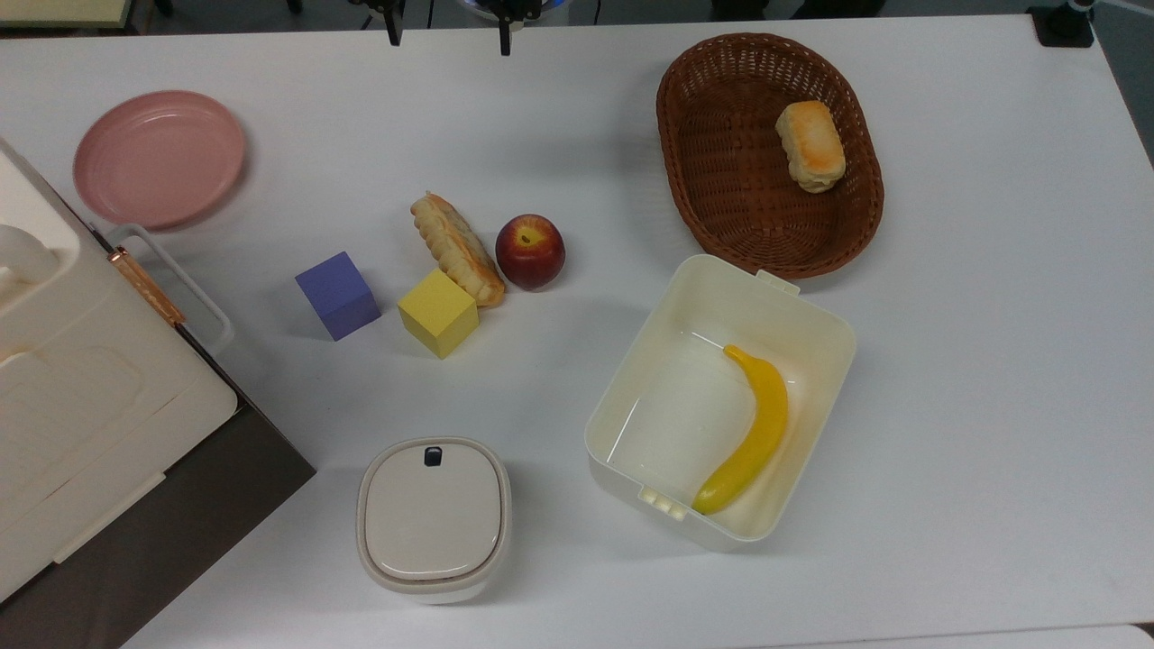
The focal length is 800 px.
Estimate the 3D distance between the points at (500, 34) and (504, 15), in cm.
2.2
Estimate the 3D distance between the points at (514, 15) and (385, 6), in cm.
10.2
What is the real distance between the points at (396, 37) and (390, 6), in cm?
3.0
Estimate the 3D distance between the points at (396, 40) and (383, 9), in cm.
3.3
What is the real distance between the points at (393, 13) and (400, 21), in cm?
2.4
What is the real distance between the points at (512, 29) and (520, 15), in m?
0.02
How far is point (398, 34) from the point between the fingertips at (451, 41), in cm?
4.3
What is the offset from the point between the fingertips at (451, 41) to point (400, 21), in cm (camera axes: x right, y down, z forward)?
-4.1, -1.4, -0.7
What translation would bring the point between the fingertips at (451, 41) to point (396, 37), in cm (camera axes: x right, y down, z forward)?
-4.4, 0.1, -1.2
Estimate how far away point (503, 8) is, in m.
0.63
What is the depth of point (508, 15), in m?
0.63
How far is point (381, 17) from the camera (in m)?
0.65
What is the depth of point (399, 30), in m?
0.68
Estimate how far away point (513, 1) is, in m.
0.63
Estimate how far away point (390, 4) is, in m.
0.63
